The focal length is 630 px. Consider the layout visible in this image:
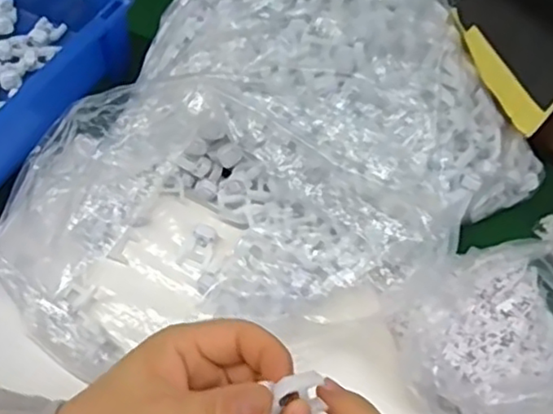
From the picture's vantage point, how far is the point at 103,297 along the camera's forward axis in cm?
39.5

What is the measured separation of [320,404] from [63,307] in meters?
0.19

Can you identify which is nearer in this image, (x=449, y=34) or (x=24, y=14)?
(x=449, y=34)

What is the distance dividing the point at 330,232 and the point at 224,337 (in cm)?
12.6

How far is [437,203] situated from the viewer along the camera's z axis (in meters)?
0.39

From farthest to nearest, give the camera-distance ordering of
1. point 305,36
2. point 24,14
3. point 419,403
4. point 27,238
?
point 24,14 > point 305,36 > point 27,238 > point 419,403

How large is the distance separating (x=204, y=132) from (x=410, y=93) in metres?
0.13

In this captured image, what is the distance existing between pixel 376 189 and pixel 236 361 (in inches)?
5.89

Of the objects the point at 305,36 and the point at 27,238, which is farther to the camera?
the point at 305,36

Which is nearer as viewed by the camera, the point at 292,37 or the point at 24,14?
the point at 292,37

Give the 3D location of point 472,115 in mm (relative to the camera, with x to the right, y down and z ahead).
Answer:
(122, -57, 415)

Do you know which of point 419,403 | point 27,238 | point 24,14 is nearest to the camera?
point 419,403

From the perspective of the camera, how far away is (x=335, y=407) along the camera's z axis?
0.27 meters

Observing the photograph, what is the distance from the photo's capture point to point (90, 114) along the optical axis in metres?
0.38

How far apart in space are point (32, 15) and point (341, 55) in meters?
0.27

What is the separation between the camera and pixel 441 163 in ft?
1.30

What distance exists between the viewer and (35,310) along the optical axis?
366 mm

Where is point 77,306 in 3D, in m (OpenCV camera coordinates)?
(-0.124, 0.062, 0.385)

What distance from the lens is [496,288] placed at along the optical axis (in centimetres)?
40.5

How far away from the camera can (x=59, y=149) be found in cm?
38.2

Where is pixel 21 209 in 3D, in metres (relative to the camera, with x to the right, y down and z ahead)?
(-0.156, 0.001, 0.375)

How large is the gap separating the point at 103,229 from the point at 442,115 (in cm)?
22.4

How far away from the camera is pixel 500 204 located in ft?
1.46
